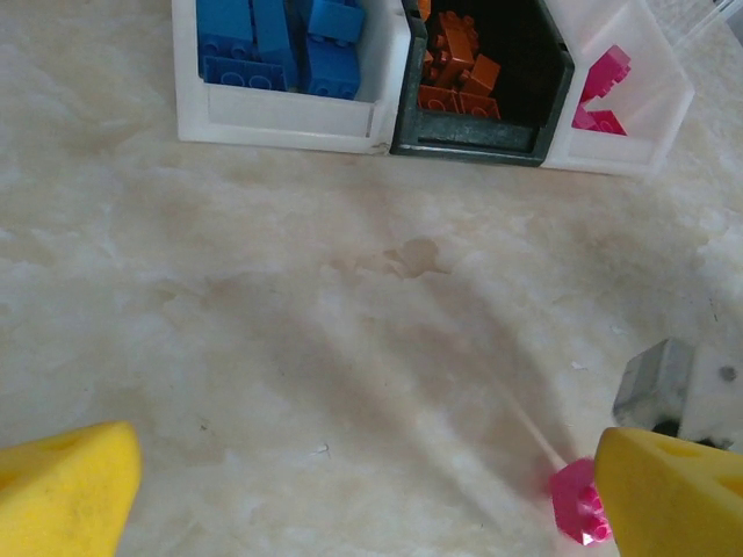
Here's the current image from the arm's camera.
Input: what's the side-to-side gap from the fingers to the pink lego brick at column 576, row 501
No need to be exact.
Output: Right by 4 in.
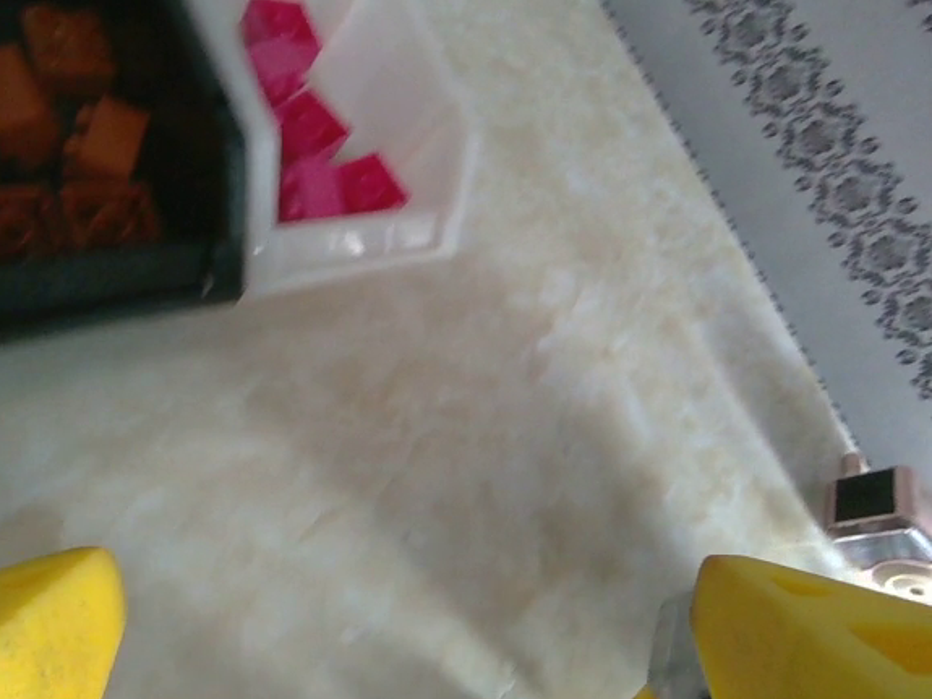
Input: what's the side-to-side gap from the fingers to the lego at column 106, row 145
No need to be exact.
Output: Left by 5 in.
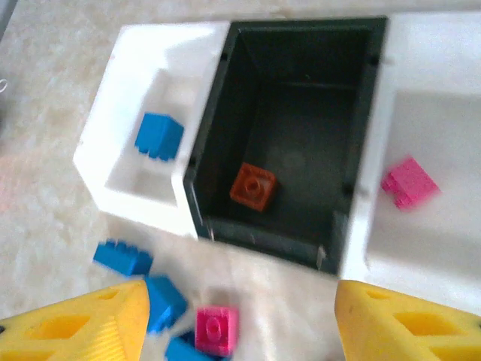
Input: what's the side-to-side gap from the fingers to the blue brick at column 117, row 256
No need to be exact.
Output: Left by 5 in.
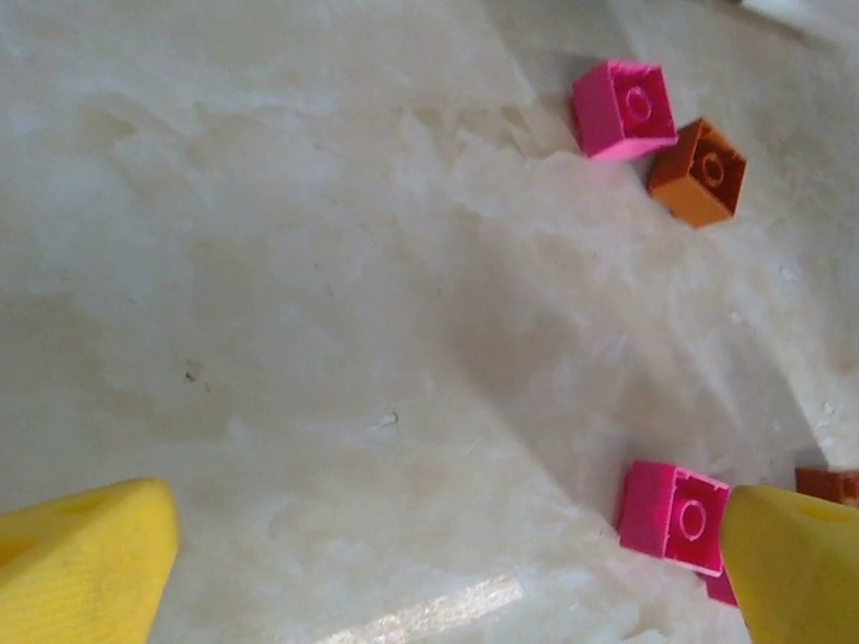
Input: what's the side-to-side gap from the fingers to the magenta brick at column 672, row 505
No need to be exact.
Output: Right by 3 in.
